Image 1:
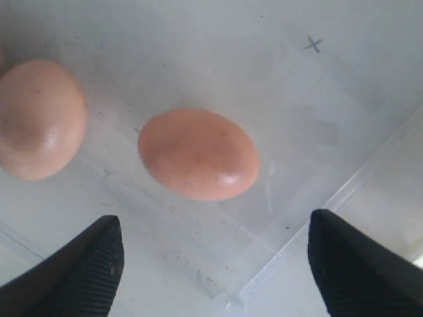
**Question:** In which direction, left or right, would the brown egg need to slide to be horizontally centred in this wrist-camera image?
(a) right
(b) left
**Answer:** a

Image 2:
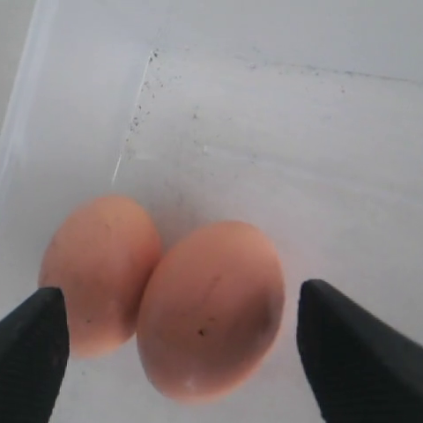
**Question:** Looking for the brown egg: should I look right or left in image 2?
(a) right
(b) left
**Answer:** b

